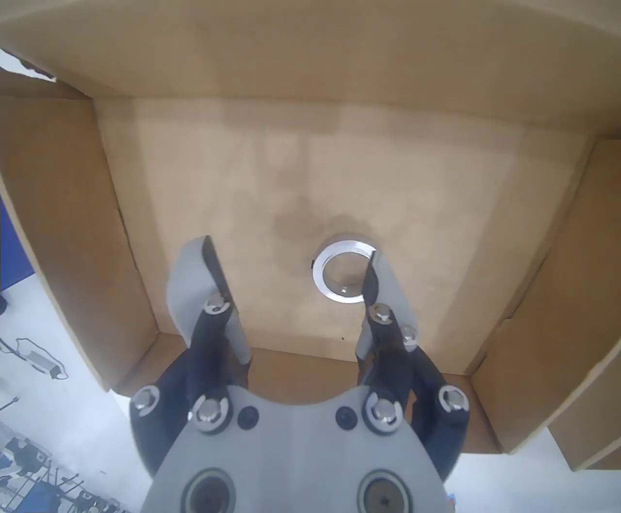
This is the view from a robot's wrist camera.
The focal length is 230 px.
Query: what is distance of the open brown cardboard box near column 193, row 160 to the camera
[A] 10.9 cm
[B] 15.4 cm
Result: B
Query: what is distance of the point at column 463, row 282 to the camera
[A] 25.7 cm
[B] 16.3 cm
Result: B
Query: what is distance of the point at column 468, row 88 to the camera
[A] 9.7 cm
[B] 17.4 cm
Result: A
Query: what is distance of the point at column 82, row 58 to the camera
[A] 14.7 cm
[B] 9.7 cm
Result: B
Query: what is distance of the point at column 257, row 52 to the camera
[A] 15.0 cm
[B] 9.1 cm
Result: B
